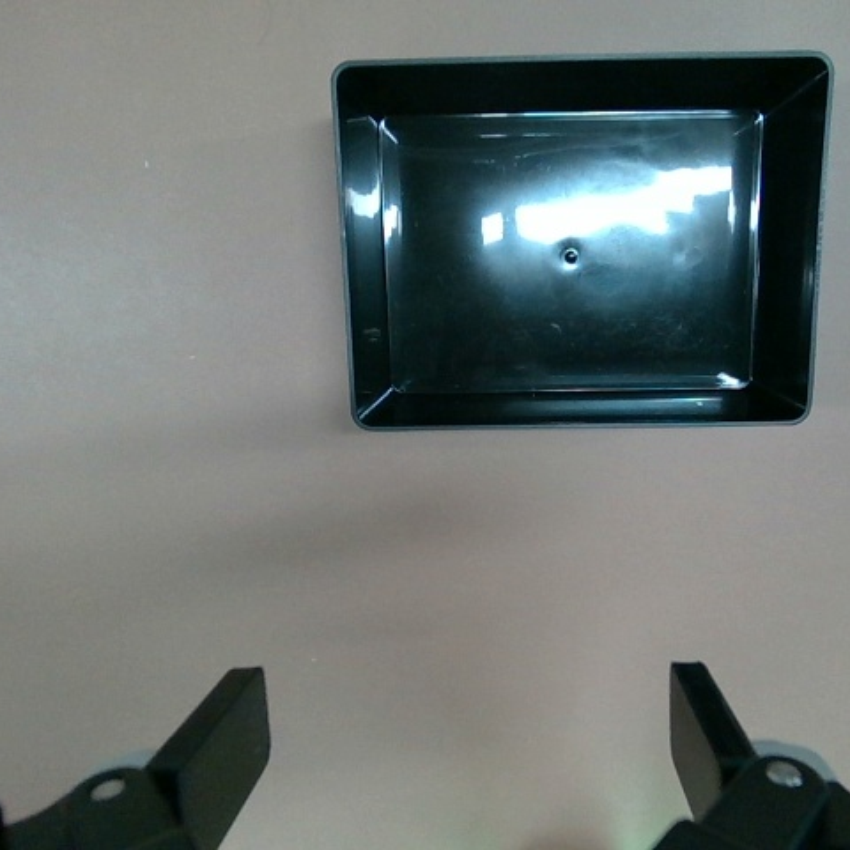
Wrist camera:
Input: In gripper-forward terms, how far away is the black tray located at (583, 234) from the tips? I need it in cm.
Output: Approximately 40.6 cm.
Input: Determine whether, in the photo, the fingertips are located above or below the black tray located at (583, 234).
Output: In the photo, the fingertips are below the black tray located at (583, 234).
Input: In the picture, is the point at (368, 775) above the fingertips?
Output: No.
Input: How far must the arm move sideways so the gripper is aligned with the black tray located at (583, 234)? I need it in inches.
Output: From here, 2.8 in to the right.
